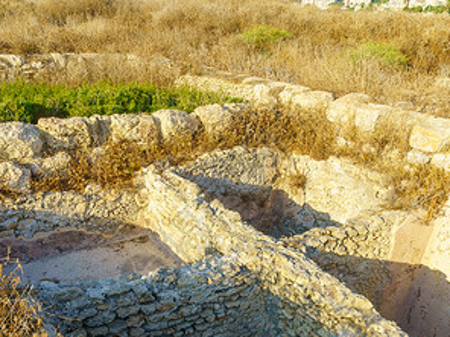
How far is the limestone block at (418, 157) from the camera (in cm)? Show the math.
Opposite edges: (406, 153), (430, 161)
Real size ≈ 33.2 cm
Apparent size = √((430 − 406)² + (161 − 153)²) = 25 px
Focal length ≈ 390 px
Distance from the camera = focal length × real size ÷ apparent size = 390 × 33.2 ÷ 25 = 517.9 cm
